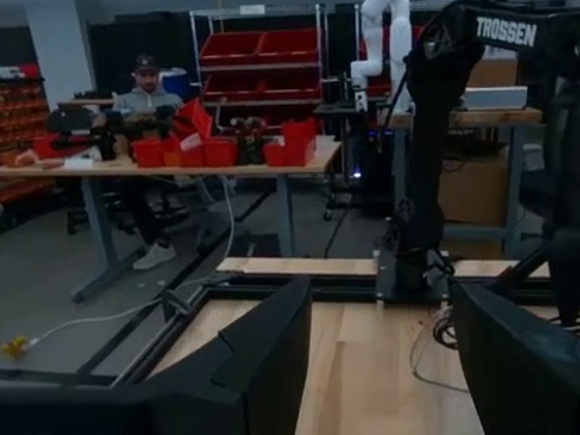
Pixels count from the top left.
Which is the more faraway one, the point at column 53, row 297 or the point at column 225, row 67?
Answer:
The point at column 225, row 67.
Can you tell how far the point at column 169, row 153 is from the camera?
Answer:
Approx. 2.39 meters.
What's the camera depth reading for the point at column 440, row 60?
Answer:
Approx. 0.56 meters.
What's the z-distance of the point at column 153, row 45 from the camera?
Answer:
Approx. 4.98 meters.
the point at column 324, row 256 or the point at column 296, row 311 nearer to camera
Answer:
The point at column 296, row 311.
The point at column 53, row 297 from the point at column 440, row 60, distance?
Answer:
Approx. 2.89 meters.
